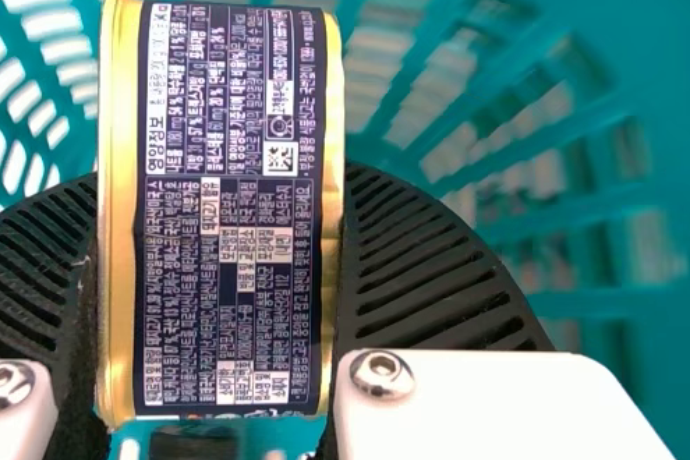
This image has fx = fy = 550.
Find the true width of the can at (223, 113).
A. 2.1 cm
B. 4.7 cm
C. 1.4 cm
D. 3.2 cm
B
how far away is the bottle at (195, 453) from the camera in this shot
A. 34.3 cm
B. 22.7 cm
B
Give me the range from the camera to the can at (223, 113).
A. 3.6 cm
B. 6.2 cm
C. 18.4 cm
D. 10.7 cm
D
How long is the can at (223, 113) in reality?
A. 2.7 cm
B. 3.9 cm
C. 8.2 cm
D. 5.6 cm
C
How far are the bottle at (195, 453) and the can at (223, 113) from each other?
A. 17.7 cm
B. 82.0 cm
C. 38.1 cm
A
